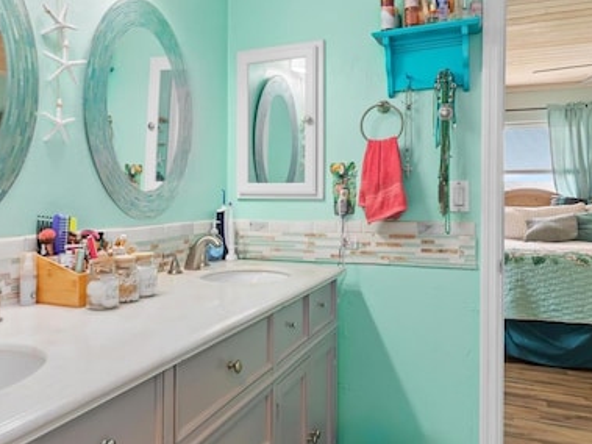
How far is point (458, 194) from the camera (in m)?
1.975
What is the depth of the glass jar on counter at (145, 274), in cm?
147.7
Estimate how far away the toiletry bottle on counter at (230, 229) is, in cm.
231.1
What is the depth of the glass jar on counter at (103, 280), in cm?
130.2
